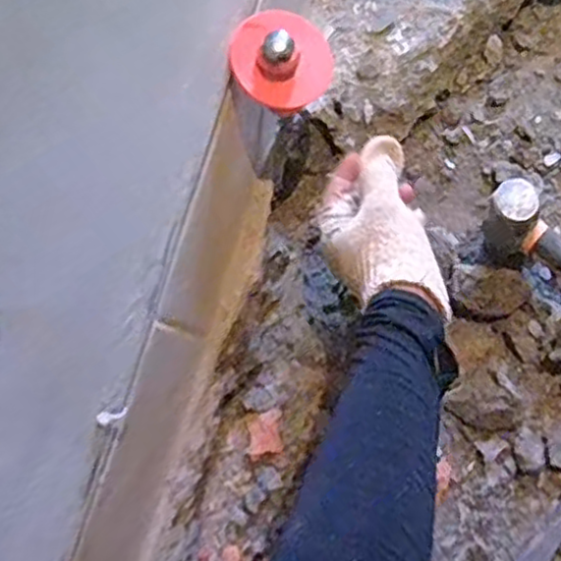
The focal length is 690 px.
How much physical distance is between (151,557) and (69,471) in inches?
6.59

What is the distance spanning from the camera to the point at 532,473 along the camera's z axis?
0.578 m

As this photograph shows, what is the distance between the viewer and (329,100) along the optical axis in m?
0.630

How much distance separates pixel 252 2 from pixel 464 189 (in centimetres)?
26.3

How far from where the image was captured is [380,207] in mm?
504

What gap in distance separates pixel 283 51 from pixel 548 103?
0.297 meters

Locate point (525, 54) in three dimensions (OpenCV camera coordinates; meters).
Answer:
(0.247, -0.227, 0.648)

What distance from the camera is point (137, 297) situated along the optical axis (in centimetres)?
48.1

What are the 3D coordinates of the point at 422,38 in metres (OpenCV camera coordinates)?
(0.132, -0.227, 0.618)

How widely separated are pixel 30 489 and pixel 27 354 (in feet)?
0.269

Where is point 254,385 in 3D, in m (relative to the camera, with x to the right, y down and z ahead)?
(-0.015, 0.085, 0.652)

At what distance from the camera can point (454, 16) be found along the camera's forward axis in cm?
61.6

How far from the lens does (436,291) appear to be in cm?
48.5

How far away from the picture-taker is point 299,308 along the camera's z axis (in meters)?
0.665

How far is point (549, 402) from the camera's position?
590 millimetres

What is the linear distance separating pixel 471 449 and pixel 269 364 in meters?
0.188

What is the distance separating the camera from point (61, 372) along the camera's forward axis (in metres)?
0.428
